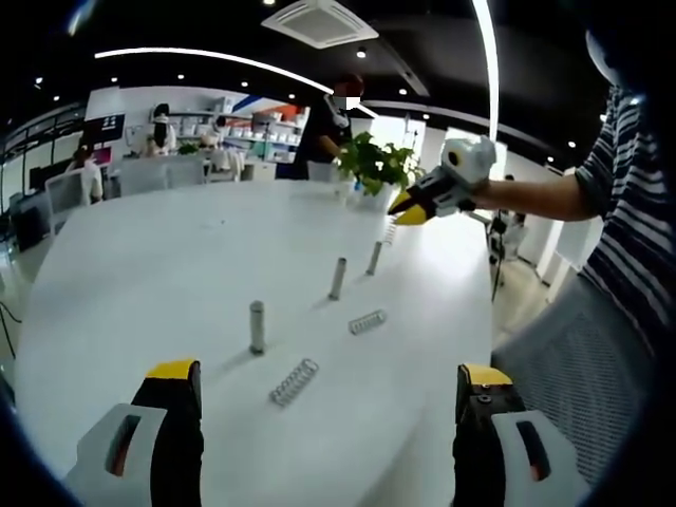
Q1. the point at x=199, y=109 or the point at x=405, y=280 nearer to camera
A. the point at x=405, y=280 B. the point at x=199, y=109
A1. A

Q2. the point at x=254, y=92 or the point at x=313, y=278 nearer to camera
A. the point at x=313, y=278 B. the point at x=254, y=92
A2. A

Q3. the point at x=511, y=151 or the point at x=450, y=387 nearer to camera
A. the point at x=450, y=387 B. the point at x=511, y=151
A3. A

Q4. Can you tell if the point at x=407, y=93 is more than 680cm away from the camera?
A. No B. Yes
A4. A

